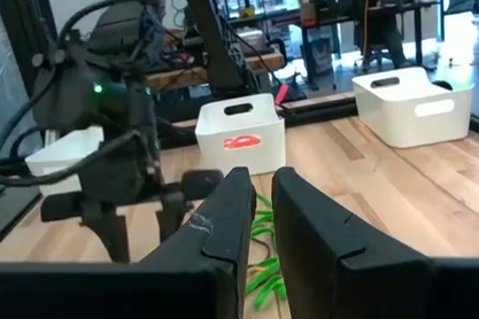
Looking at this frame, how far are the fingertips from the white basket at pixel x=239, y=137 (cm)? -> 44.0
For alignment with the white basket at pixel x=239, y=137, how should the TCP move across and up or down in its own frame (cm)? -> left 0.1, down 15.3
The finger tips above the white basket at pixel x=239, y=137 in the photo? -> no
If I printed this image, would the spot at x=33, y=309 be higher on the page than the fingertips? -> no
